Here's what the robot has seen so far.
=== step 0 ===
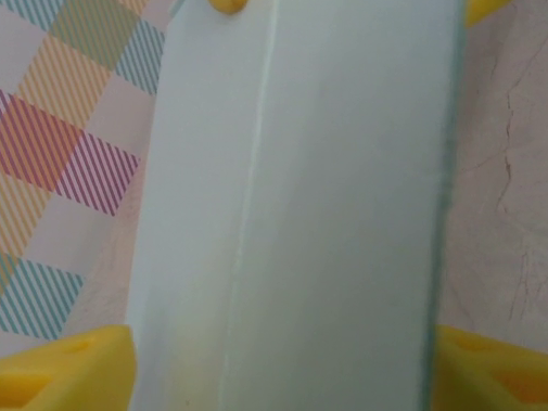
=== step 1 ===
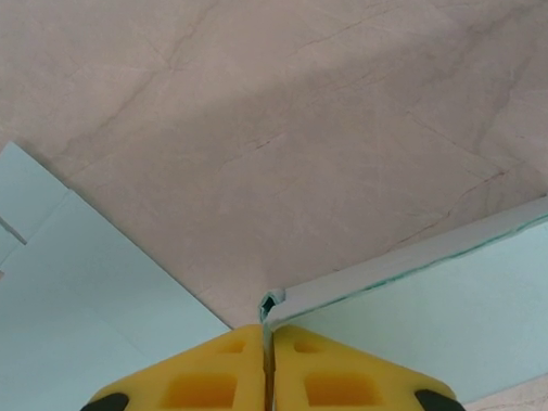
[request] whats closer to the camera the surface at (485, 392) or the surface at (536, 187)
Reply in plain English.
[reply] Of the surface at (485, 392) and the surface at (536, 187), the lower depth value goes to the surface at (485, 392).
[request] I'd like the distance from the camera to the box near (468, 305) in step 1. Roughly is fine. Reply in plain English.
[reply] By my estimate, the box near (468, 305) in step 1 is 4 inches from the camera.
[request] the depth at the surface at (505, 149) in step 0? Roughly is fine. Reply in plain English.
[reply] From the lens, the surface at (505, 149) in step 0 is about 9 inches away.
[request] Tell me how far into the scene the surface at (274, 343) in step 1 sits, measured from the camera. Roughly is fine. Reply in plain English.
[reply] The distance from the camera to the surface at (274, 343) in step 1 is 3 inches.
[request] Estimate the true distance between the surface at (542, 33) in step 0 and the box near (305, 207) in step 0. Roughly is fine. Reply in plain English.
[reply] The distance separating the surface at (542, 33) in step 0 and the box near (305, 207) in step 0 is roughly 9 inches.
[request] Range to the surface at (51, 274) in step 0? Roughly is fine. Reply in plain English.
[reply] Seen from the camera, the surface at (51, 274) in step 0 lies at a depth of 21 inches.
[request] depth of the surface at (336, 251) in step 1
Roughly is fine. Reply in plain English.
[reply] The photo places the surface at (336, 251) in step 1 at a depth of 9 inches.
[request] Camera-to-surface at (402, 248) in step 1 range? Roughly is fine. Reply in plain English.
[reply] The z-distance from the camera to the surface at (402, 248) in step 1 is 9 inches.
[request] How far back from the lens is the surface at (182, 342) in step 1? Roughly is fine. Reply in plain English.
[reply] In camera coordinates, the surface at (182, 342) in step 1 has a depth of 8 inches.
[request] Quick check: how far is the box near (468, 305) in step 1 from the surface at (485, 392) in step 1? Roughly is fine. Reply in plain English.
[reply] The vector from the box near (468, 305) in step 1 to the surface at (485, 392) in step 1 has a length of 1 inch.
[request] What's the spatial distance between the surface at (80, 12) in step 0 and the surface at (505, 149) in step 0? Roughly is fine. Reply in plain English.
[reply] Taking depth into account, the surface at (80, 12) in step 0 and the surface at (505, 149) in step 0 are 20 inches apart.
